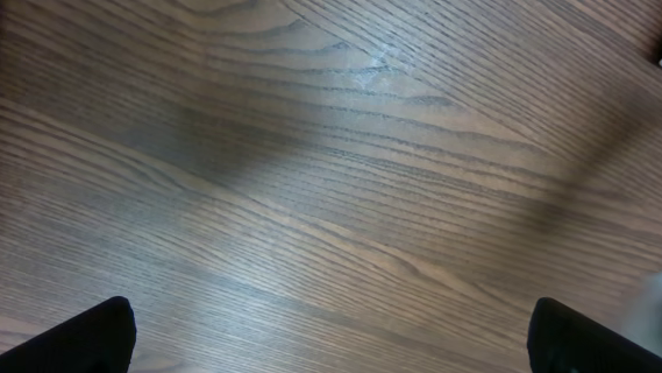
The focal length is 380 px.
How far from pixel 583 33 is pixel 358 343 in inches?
11.65

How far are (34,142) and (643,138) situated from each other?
1.455 ft

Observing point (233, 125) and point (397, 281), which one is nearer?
point (233, 125)

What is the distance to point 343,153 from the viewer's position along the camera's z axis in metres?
0.270

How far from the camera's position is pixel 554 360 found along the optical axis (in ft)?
0.283

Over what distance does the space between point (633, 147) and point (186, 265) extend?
362 mm

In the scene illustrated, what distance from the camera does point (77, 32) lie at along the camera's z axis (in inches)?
8.67

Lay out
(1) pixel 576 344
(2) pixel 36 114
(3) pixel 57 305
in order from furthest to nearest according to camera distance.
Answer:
(3) pixel 57 305, (2) pixel 36 114, (1) pixel 576 344

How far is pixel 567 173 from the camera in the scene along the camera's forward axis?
302mm

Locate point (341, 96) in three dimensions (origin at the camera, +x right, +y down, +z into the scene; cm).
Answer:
(0.7, -6.1, 25.6)

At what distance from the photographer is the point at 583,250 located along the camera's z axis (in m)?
0.331

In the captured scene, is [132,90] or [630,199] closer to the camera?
[132,90]

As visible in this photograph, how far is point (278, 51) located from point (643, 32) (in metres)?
0.259

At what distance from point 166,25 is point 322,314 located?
0.241 meters

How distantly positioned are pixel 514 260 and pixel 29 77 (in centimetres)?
37.8

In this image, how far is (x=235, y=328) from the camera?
30.9 cm

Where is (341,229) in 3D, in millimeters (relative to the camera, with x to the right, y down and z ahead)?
(8, 32, 291)

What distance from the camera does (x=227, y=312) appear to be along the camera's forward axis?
302mm

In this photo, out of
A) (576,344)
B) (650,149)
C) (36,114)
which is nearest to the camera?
(576,344)

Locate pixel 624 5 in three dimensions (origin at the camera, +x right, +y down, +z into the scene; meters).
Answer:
(0.202, -0.125, 0.261)

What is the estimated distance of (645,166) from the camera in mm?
310

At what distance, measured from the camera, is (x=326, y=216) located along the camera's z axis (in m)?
0.285

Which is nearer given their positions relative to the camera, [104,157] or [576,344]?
[576,344]
